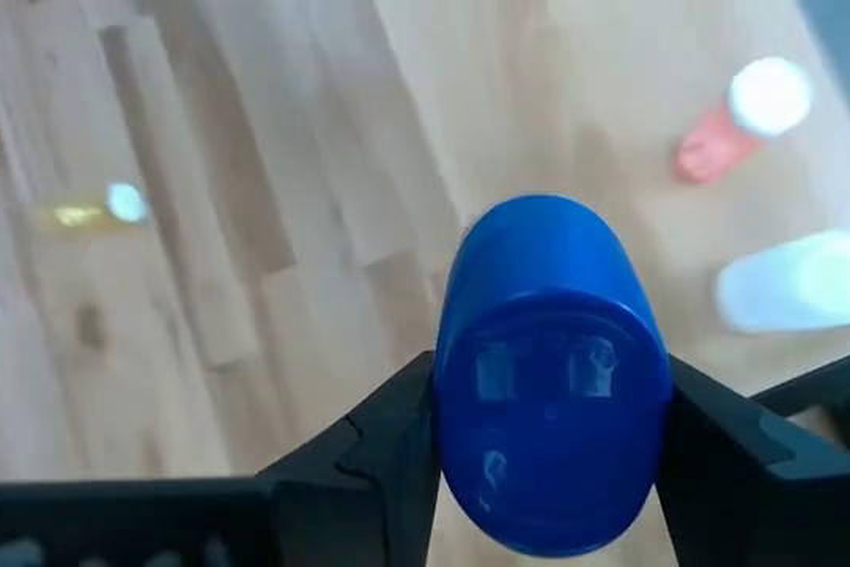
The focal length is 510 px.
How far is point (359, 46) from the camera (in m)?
0.40
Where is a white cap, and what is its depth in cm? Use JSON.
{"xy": [770, 95], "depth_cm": 17.6}
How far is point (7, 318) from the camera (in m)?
0.36
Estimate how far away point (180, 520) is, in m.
0.04
